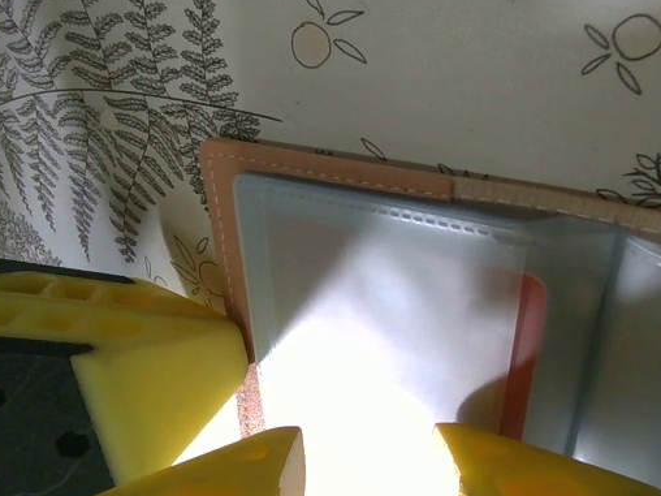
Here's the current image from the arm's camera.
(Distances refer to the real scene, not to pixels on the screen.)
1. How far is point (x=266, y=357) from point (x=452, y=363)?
About 2.1 in apart.
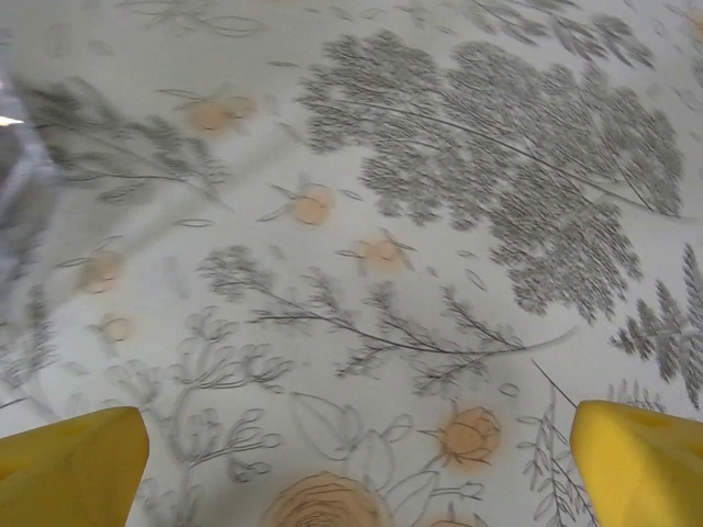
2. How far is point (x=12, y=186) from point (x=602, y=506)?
About 6.8 in apart.
